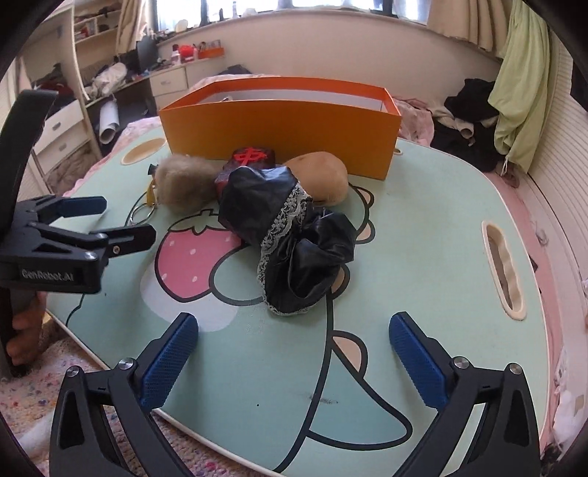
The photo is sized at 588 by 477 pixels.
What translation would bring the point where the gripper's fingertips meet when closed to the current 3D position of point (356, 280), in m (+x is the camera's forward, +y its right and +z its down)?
(0.002, 0.036, -0.018)

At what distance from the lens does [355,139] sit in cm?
16.6

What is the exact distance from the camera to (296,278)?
0.106 meters

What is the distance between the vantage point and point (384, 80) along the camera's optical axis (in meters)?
0.988

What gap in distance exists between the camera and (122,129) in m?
1.115

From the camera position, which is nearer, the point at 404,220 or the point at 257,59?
the point at 404,220

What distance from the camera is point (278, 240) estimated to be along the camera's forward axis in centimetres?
11.0

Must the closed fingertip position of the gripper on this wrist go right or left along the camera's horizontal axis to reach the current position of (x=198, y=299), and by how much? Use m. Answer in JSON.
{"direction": "left", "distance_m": 0.057}

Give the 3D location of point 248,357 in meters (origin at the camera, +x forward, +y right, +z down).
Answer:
(0.102, -0.023, 0.054)

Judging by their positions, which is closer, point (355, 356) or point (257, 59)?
point (355, 356)

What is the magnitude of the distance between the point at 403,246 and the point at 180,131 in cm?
23.5

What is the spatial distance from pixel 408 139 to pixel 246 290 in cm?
79.2

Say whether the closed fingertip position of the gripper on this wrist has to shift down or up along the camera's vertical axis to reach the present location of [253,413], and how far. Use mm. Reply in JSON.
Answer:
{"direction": "down", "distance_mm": 40}

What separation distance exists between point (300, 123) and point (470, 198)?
196mm

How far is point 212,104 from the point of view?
0.538 feet

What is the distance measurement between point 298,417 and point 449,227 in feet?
0.589

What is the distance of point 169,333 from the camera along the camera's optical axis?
0.083m

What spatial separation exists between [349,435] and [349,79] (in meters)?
1.532

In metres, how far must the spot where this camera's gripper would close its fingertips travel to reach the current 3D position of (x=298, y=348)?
0.027

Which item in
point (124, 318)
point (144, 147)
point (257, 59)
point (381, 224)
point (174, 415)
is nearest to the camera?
point (174, 415)

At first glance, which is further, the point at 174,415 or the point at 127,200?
the point at 127,200

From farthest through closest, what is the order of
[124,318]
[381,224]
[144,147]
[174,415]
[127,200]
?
[144,147] > [127,200] > [381,224] > [124,318] > [174,415]

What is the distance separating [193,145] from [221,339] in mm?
198

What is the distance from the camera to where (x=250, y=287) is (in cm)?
12.8

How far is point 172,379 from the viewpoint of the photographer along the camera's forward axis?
74mm

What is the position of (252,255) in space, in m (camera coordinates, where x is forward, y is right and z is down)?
(0.142, -0.026, 0.004)

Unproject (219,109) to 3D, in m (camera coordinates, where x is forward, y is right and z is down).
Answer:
(0.167, -0.067, -0.126)
